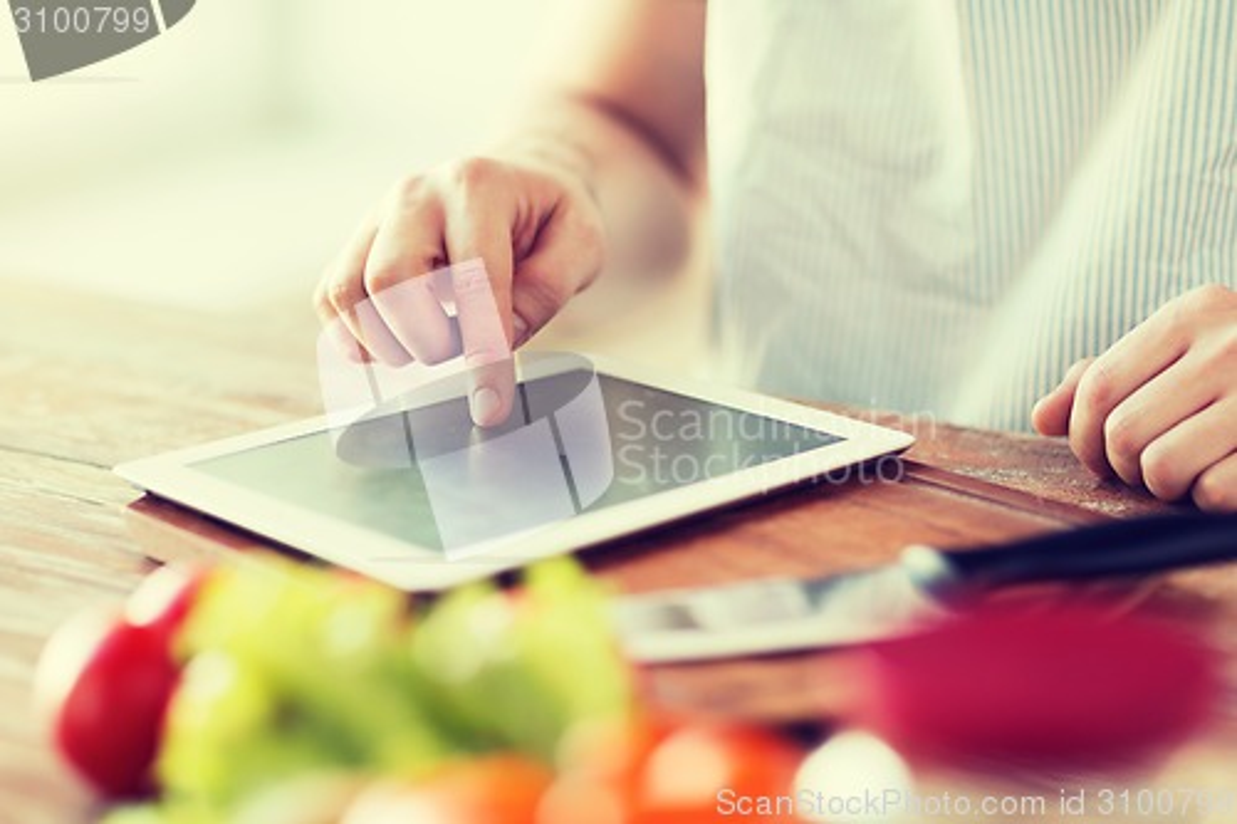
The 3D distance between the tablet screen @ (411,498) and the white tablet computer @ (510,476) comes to 1.9 inches.
